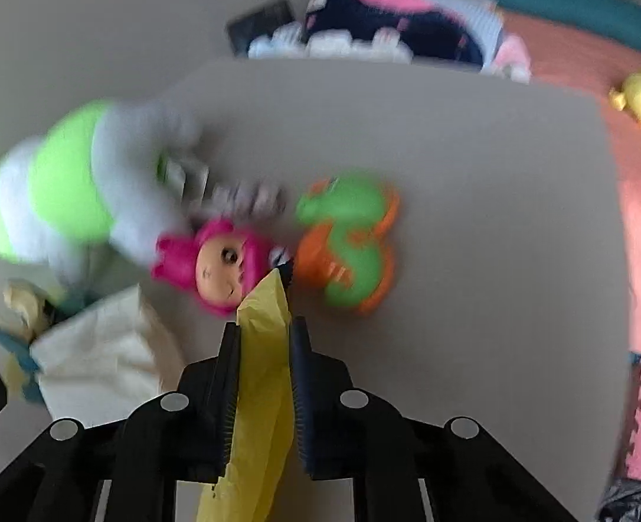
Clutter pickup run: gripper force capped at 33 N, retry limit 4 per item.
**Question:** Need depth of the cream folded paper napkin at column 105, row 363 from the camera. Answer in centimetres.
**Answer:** About 13.5 cm from the camera.

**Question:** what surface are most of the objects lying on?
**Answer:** a flat grey surface

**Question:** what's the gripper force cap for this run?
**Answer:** The gripper force is capped at 33 N.

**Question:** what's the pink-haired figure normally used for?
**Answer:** playing with, as a toy

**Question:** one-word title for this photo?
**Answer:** Toys

